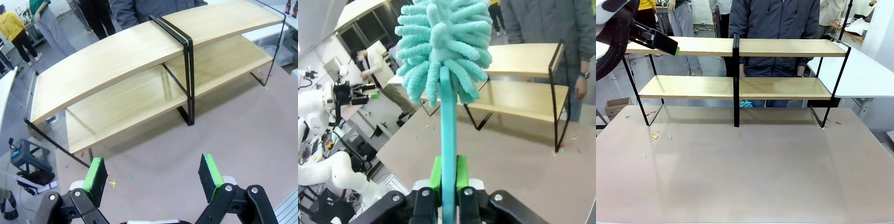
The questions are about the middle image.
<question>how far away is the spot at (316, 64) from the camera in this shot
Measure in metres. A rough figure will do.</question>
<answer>4.56</answer>
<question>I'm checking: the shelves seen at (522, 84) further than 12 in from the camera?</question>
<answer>yes</answer>
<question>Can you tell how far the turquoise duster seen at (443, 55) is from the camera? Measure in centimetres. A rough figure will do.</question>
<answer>11</answer>
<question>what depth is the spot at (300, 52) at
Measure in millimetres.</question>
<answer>3718</answer>
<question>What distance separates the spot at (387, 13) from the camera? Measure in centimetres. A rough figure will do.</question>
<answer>556</answer>
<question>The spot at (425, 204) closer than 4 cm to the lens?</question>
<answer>no</answer>
